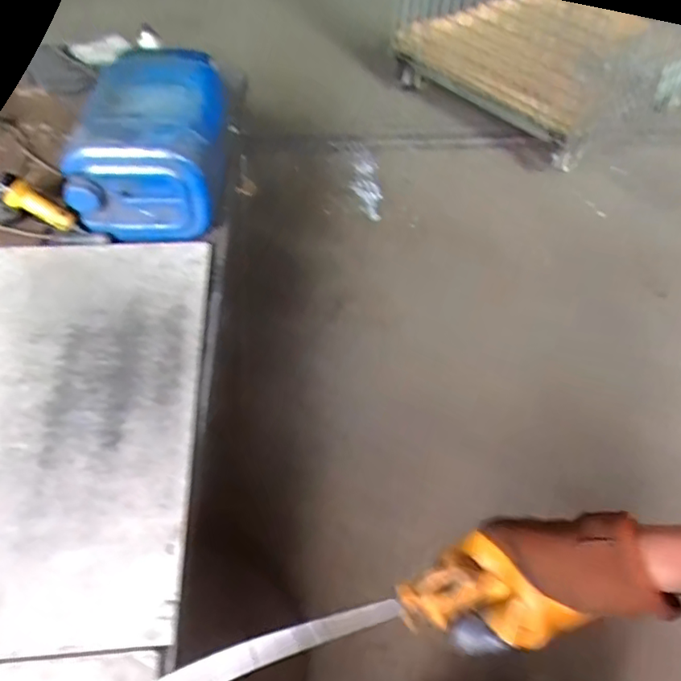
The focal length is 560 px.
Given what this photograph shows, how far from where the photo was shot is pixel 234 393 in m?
1.342

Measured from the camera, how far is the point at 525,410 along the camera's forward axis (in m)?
1.875

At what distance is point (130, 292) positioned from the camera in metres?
1.123

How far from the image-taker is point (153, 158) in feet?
3.458

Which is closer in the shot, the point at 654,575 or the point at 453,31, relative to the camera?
the point at 654,575

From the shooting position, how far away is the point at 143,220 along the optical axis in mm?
1183

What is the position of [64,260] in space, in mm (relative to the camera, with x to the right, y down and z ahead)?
(-569, -165, 1147)

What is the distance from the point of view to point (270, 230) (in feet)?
6.280

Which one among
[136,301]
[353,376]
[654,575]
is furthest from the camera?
[353,376]

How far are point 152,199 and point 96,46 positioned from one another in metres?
0.860

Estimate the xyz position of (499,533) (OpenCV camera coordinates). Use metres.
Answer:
(0.103, 0.125, 0.360)

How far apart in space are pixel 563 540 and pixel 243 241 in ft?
5.559

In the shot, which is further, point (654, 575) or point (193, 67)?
point (193, 67)

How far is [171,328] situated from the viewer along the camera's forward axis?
1.055 metres

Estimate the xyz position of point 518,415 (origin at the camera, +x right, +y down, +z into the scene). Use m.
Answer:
(0.603, 0.255, 1.879)

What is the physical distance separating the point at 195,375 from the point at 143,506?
0.794 ft

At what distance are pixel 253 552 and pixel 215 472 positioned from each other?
19.9cm

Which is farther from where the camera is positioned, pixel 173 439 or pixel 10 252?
pixel 10 252

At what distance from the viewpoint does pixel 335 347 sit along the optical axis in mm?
1465

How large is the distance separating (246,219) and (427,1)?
2.897ft

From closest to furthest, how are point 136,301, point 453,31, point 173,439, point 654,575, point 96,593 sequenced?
point 654,575 → point 96,593 → point 173,439 → point 136,301 → point 453,31

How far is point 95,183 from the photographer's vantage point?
111.1 centimetres

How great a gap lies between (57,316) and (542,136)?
1731 mm
